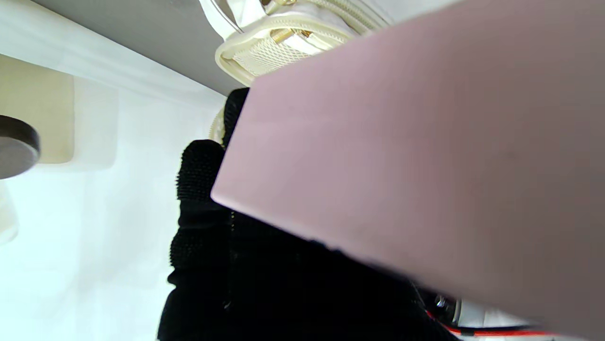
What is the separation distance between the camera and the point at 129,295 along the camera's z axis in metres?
0.377

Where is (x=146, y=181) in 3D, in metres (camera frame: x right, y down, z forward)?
(-0.256, 0.021, 0.406)

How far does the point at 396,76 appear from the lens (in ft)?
0.199

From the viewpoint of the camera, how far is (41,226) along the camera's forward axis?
296mm

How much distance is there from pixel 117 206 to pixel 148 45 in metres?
0.231

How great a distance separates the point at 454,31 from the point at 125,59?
0.462 m

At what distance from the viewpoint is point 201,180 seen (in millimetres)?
93

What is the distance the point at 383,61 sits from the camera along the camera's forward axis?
0.211ft

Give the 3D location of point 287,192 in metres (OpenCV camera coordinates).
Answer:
(-0.006, 0.007, 0.070)

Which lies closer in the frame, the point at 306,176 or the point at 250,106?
the point at 306,176

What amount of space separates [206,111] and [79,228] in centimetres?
27.7

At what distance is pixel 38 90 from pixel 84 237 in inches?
7.36

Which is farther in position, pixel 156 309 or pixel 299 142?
pixel 156 309

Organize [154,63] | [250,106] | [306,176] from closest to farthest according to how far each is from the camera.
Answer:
[306,176] < [250,106] < [154,63]

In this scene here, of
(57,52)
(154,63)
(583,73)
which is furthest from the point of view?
(154,63)

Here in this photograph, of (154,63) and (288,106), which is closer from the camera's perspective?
(288,106)

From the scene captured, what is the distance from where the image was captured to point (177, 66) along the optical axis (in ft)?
1.351

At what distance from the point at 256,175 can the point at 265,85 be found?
33mm

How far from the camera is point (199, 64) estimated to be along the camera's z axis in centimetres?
39.6

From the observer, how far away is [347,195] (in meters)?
0.060

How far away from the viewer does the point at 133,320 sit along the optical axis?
14.96 inches

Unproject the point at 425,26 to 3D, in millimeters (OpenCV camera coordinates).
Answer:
(27, -33, 60)

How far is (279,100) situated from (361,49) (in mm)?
29
